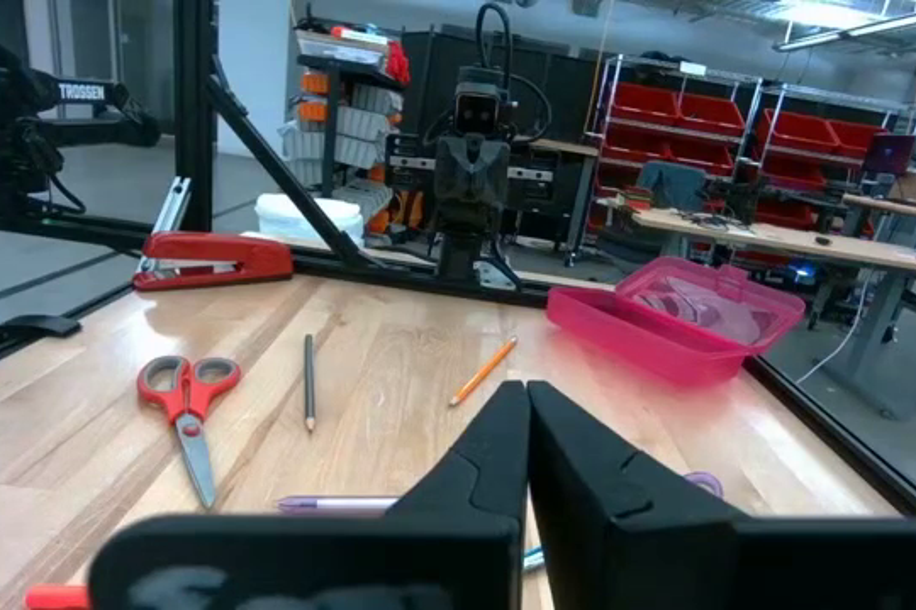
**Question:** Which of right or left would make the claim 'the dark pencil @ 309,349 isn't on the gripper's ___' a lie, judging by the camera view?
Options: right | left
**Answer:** left

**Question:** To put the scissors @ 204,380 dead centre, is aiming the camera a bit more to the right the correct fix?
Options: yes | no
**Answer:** no

